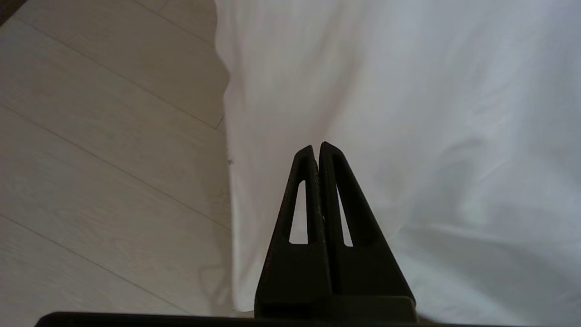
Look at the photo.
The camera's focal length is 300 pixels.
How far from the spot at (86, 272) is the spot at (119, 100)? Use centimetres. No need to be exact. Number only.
39
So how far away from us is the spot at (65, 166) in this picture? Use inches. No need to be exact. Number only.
26
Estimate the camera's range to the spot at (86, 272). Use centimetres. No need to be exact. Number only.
62
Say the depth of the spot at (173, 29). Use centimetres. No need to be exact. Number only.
76
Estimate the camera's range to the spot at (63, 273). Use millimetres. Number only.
609
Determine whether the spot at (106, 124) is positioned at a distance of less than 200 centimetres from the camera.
yes
